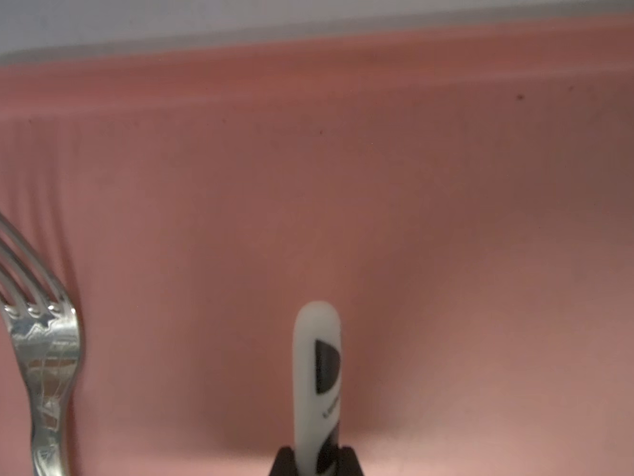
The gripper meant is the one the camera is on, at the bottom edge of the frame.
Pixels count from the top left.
Q1. The gripper tips — how far from the fork at (45, 355)?
A1. Around 9.5 cm, I'd say.

